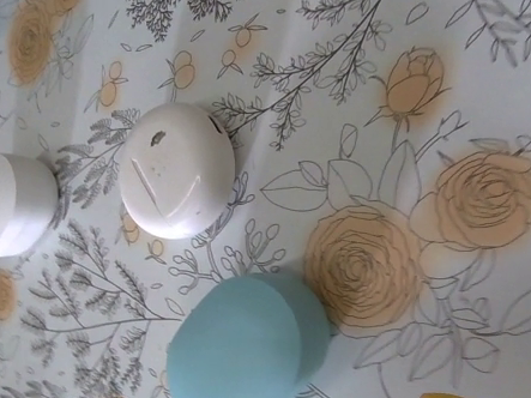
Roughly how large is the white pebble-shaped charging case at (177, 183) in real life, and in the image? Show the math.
True span: about 4.7 cm
Opposite edges: (177, 103), (177, 237)
Apparent span = 237 - 103 = 134 px
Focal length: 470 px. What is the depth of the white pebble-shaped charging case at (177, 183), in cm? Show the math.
Depth = focal length * true span / apparent span = 470 * 4.7 / 134 = 16.5 cm
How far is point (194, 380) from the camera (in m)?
0.151
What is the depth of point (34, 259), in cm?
24.9
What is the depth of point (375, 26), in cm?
14.1
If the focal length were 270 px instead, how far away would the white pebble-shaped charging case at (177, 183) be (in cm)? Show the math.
Depth = focal length * true span / apparent span = 270 * 4.7 / 134 = 9.5 cm
